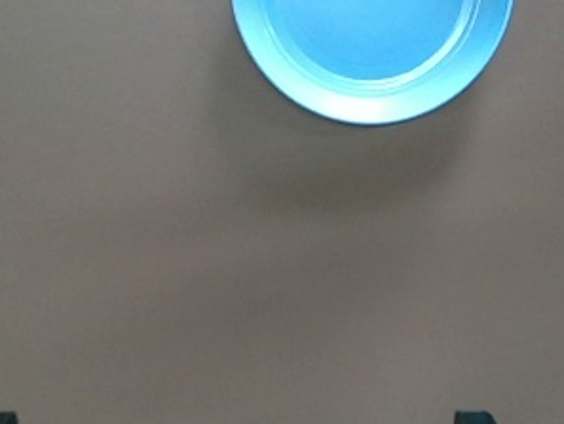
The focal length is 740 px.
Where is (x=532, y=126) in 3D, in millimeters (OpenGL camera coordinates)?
(189, 65, -550)

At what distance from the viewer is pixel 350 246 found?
0.57m

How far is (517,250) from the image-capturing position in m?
0.57

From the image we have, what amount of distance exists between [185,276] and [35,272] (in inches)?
4.56

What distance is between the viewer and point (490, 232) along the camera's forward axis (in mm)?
572

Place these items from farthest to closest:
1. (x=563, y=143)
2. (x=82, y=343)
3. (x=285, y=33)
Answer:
1. (x=82, y=343)
2. (x=563, y=143)
3. (x=285, y=33)

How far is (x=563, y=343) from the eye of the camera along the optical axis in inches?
23.49

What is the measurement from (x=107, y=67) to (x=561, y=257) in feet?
1.24

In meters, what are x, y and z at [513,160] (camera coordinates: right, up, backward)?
(0.176, 0.039, -0.557)

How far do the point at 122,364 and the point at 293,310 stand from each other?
14.2 cm

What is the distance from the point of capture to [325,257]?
0.57 meters

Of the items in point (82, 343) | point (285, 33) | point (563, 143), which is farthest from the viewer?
point (82, 343)

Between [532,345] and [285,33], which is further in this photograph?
[532,345]

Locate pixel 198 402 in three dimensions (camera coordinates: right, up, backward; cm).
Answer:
(-6.7, -15.1, -60.5)

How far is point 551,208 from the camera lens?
0.57m

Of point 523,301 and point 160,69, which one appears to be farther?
point 523,301

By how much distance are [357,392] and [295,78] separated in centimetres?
25.9

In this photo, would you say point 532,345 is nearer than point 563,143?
No

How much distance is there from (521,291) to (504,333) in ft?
0.12

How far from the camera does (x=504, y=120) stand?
54.9 centimetres

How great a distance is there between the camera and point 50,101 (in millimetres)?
539

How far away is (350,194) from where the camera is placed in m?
0.56

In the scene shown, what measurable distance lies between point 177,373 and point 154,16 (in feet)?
0.92
